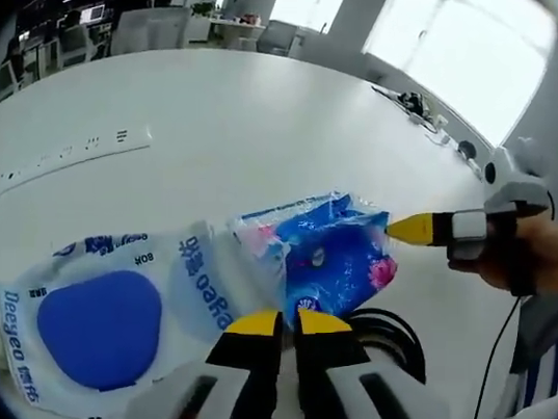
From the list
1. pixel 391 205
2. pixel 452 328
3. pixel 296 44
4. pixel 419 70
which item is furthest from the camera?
pixel 296 44

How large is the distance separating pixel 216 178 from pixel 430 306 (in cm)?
26.6

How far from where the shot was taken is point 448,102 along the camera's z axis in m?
1.343

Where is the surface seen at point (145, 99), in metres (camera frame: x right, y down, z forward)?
(-0.218, -0.179, 0.277)

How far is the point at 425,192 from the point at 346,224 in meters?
0.273

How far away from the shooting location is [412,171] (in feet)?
1.228

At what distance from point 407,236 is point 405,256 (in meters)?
0.066

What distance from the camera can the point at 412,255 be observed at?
8.71 inches

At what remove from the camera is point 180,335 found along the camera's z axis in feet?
0.353

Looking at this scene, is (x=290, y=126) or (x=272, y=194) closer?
(x=272, y=194)

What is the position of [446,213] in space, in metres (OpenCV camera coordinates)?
(0.144, 0.003, 0.149)

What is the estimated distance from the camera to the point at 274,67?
576mm

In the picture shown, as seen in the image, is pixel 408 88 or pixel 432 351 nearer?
pixel 432 351

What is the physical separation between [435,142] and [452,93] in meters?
1.345

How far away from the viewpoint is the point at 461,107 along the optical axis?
124.8cm

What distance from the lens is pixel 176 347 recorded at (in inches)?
4.00

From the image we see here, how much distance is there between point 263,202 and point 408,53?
2.344 metres

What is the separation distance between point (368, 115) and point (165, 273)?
1.867 ft

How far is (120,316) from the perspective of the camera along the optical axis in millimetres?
97

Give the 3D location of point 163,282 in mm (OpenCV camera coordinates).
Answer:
(-78, 48, 127)

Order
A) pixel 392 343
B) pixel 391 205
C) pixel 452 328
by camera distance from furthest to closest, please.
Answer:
1. pixel 391 205
2. pixel 452 328
3. pixel 392 343

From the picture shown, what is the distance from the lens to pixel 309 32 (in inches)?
90.69

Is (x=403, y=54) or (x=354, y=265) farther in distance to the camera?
(x=403, y=54)
